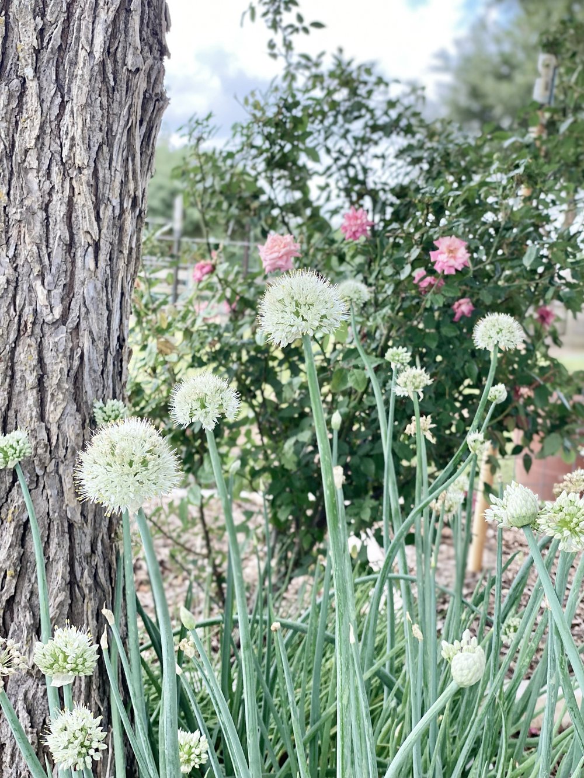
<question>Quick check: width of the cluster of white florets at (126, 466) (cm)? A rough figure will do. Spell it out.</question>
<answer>Six centimetres</answer>
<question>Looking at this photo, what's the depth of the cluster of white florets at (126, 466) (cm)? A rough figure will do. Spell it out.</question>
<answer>Sixty-five centimetres</answer>
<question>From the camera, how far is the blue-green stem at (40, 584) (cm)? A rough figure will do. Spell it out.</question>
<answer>Seventy-two centimetres</answer>
